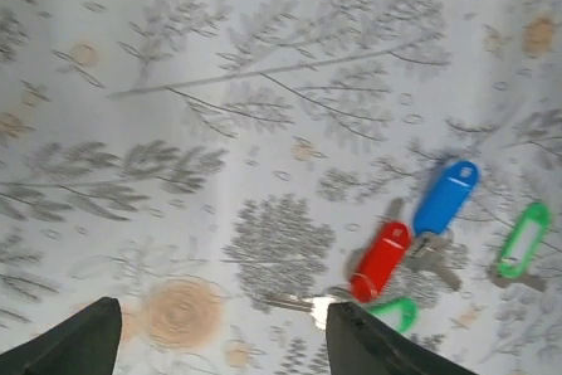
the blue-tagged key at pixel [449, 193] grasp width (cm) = 2
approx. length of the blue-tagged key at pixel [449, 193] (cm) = 5
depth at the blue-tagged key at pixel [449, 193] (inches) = 10
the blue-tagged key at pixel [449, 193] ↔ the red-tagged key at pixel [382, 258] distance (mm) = 50
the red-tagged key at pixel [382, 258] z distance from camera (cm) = 27
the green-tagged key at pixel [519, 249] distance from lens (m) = 0.30
